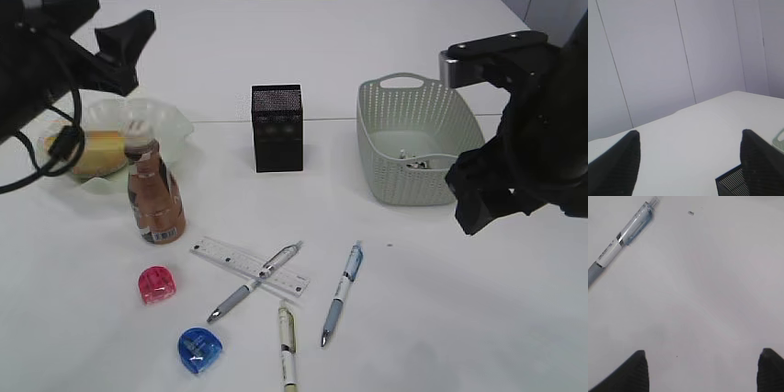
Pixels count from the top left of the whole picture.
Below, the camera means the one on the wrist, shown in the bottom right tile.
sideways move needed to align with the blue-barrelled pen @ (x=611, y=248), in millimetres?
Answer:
left by 93 millimetres
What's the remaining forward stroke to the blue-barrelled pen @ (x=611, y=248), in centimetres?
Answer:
approximately 16.5 centimetres
